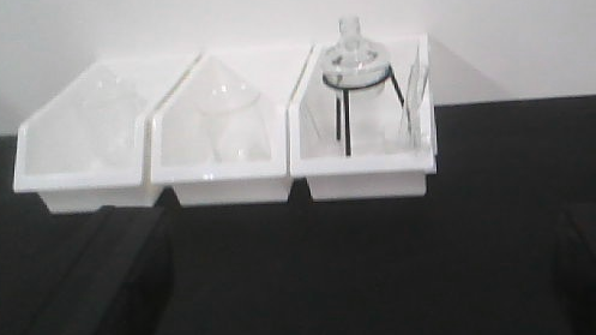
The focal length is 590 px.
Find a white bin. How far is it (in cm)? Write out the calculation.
Position in the image: (204, 172)
Edges: (154, 124), (286, 124)
Apparent span = 286 - 154 = 132 px
Real span: about 15.1 cm
Depth = focal length * real span / apparent span = 590 * 15.1 / 132 = 67.5 cm
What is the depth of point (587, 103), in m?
0.79
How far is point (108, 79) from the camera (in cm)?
82.5
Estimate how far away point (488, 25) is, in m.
0.78
